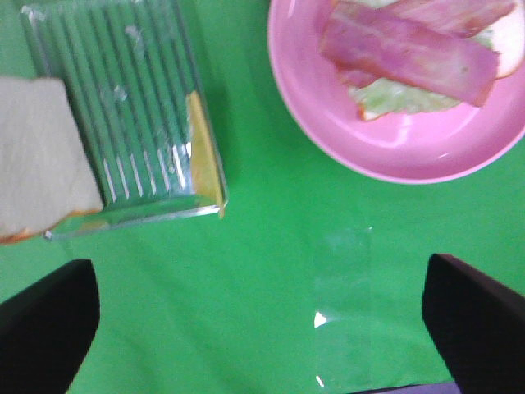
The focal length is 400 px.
**distance from fingertips to the plate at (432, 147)?**
24.4 cm

**How far must I translate sideways so my jaws align with the bread slice at (47, 185)?**
14.0 cm left

**If the hand keeps moving straight where it points, how far until the fingertips are level with the bread slice at (47, 185)?**
15.5 cm

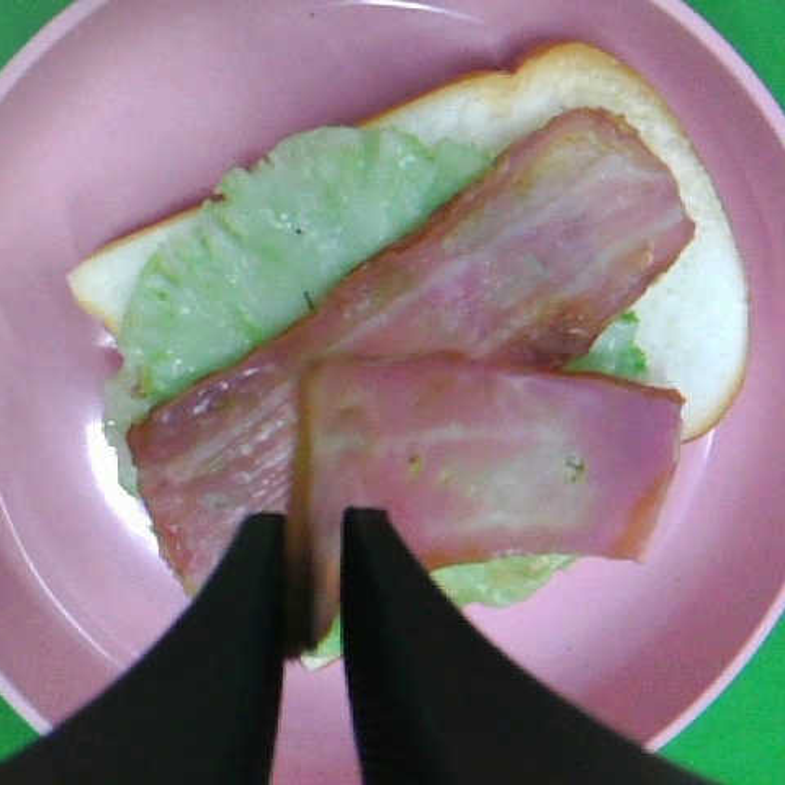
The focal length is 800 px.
**distance from fingertips to the bread slice?**
11.2 cm

**How far must I translate sideways so my jaws align with the plate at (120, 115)?**
4.1 cm left

**If the hand keeps moving straight where it points, how far until the fingertips are level with the plate?**
8.5 cm

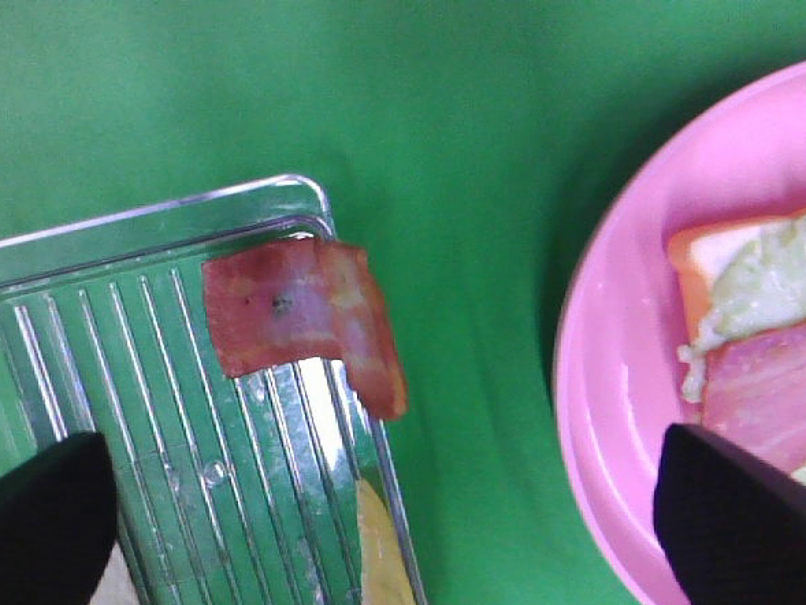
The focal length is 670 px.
**distance from fingertips to the plate at (747, 158)?**
17.8 cm

**How far must I translate sideways so my jaws align with the tray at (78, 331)?**
10.6 cm left

**If the hand keeps moving straight where it points, how far until the fingertips are level with the tray?**
11.9 cm

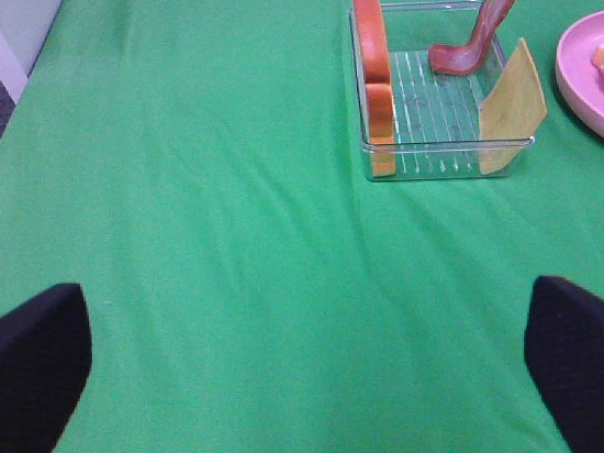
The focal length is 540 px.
**distance from fingertips to the tray at (437, 144)?**
32.3 cm

